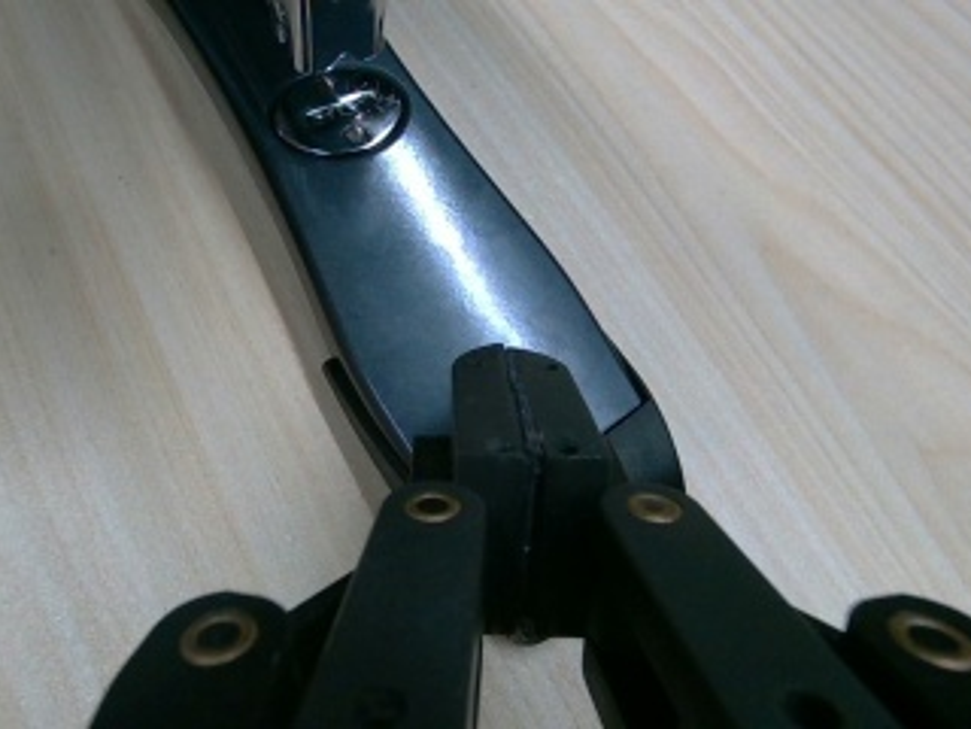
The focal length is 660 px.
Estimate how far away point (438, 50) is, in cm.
16.9
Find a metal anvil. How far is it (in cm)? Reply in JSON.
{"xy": [338, 116], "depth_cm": 13.8}
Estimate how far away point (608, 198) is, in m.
0.157
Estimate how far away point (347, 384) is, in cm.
12.5
